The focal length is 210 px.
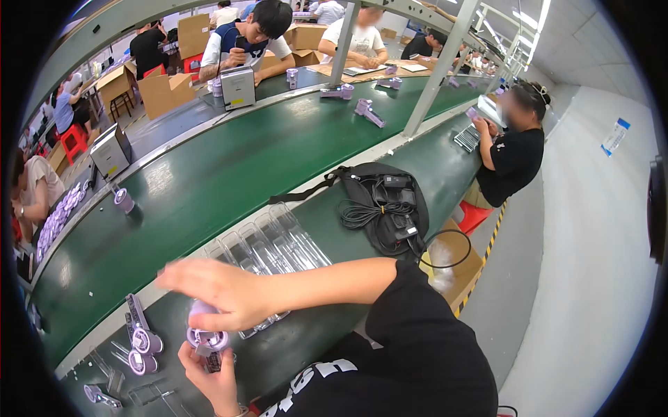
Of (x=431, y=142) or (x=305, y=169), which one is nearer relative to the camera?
(x=305, y=169)

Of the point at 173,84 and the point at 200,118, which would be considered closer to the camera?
the point at 200,118

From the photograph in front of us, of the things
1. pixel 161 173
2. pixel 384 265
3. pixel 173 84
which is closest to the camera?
pixel 384 265

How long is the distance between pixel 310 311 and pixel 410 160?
0.586 meters

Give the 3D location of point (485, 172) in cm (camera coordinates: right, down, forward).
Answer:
(77.6, -19.6, 91.9)

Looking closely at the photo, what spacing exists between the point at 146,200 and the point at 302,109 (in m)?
0.662

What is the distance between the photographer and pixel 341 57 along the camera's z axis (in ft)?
2.578

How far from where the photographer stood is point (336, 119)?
81.0 centimetres

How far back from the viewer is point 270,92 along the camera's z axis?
2.636 ft

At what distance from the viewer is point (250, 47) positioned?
0.835 metres

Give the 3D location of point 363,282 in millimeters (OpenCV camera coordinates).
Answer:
(35, 102, 283)

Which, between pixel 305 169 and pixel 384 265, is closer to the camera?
pixel 384 265

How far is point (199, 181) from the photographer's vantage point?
0.499 m

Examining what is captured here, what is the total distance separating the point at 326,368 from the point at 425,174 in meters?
0.660

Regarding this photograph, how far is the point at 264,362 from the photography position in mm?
340

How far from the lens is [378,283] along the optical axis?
0.940ft

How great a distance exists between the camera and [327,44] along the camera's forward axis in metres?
1.079

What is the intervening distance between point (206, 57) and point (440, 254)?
170.1 cm

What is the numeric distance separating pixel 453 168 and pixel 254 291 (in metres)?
0.833

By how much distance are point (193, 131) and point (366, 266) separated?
0.727m

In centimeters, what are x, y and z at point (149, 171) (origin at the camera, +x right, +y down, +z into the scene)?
(-62.0, -12.6, 48.9)

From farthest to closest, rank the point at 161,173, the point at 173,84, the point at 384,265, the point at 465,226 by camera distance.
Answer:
the point at 173,84 > the point at 465,226 > the point at 161,173 > the point at 384,265

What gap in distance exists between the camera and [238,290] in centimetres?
19.7
